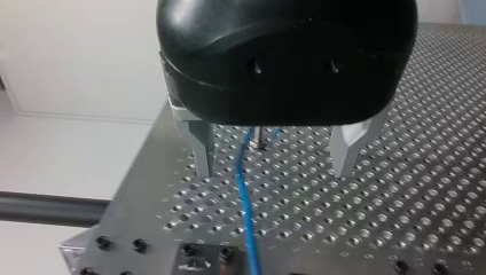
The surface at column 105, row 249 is 0 centimeters above the table.
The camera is 24 centimeters above the table.
